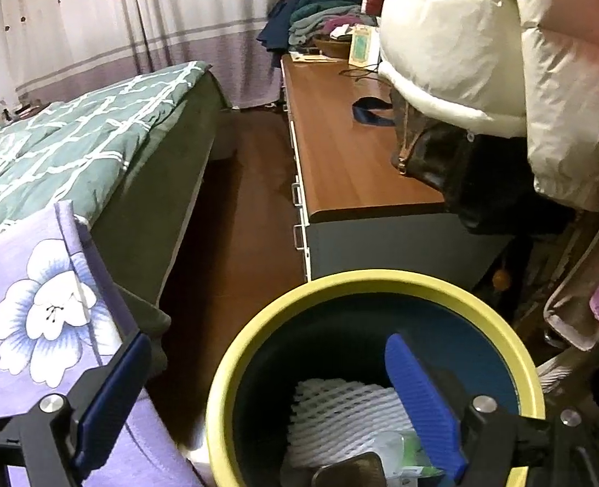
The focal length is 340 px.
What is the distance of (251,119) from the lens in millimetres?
2523

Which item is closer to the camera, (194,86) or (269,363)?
(269,363)

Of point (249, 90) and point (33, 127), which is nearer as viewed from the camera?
point (33, 127)

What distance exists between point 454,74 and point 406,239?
37.3 cm

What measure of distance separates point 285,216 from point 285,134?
930 millimetres

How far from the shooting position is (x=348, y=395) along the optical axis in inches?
11.23

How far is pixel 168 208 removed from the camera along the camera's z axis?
1.00 meters

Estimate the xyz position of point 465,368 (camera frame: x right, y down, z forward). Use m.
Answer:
(0.145, 0.106, 0.251)

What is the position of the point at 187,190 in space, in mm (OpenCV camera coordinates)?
(-414, -199, 1197)

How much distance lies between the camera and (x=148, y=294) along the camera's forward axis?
2.666 feet

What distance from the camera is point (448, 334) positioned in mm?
263

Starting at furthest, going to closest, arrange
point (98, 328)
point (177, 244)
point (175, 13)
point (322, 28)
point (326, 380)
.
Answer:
point (175, 13), point (322, 28), point (177, 244), point (326, 380), point (98, 328)

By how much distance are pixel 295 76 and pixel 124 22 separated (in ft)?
6.40

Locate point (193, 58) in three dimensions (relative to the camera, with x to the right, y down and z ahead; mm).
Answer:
(-822, -1494, 2325)

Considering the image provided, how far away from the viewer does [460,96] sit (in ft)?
0.84

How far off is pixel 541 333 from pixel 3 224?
1.11 meters

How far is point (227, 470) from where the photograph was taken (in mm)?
156

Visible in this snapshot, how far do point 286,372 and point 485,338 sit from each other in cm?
16.8

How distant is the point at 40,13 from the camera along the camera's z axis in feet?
5.80

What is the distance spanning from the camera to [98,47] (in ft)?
7.01

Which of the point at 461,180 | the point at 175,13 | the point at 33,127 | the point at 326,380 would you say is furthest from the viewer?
the point at 175,13

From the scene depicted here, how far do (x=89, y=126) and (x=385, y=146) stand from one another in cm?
107.9

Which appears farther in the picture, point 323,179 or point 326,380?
point 323,179
